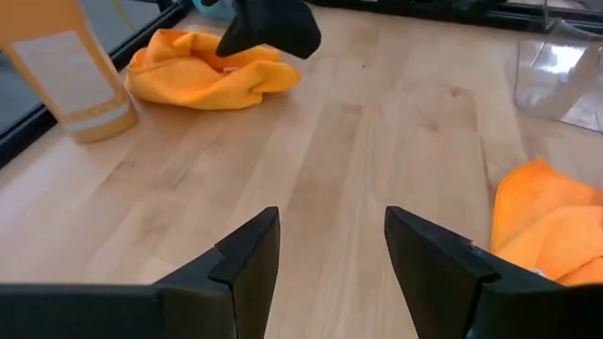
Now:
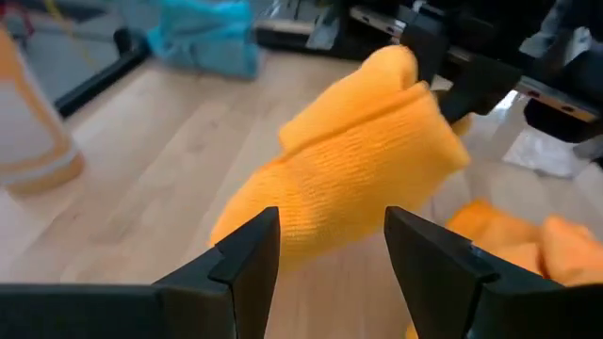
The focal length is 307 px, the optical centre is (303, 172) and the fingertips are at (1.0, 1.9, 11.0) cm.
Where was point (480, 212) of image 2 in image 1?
[535, 174]
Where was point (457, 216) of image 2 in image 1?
[511, 177]
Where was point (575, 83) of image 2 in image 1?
out of view
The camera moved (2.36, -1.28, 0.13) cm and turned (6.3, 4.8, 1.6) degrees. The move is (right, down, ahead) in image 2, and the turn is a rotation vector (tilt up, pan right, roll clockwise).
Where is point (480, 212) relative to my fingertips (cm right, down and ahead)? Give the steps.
In image 1: (535, 174)
Lens distortion: small, but the point shifts too little to triangulate reliably
Depth by eye ≈ 31.5 cm
Right of the camera = (x - centre x) × depth / focal length = (480 - 303) × 31.5 / 307 = 18.2 cm
Down from the camera = (y - centre y) × depth / focal length = (212 - 172) × 31.5 / 307 = 4.1 cm
From the fingertips = (right, down, depth) - fingertips = (18.2, 4.1, 31.5) - (1.0, 1.9, 11.0) = (17.2, 2.2, 20.5) cm
Between the fingers? no
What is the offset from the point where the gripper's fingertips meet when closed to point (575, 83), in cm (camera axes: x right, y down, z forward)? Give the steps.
In image 1: out of view, so can't triangulate
Depth by eye ≈ 16.3 cm
Right of the camera ≈ 14.6 cm
Down from the camera ≈ -4.8 cm
From the fingertips = (right, down, depth) - fingertips = (14.6, -4.8, 16.3) - (1.0, 1.9, 11.0) = (13.6, -6.7, 5.3) cm
Between the fingers? no
